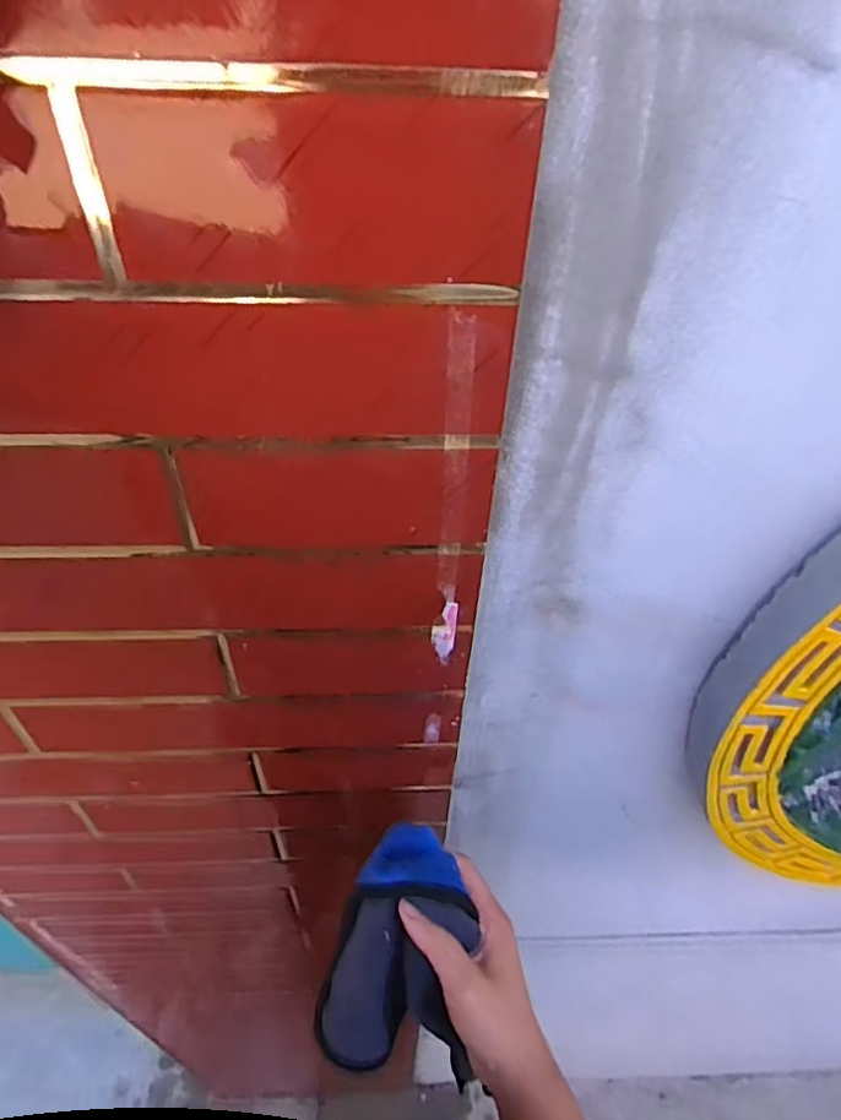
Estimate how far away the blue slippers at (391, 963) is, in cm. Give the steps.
Edge pixels: (410, 822), (365, 1073)
Real size ≈ 16.0 cm
Size in pixels = √((410 − 365)² + (1073 − 822)²) = 255 px
Focal length ≈ 690 px
Depth = focal length × real size / size in pixels = 690 × 16.0 / 255 = 43.3 cm
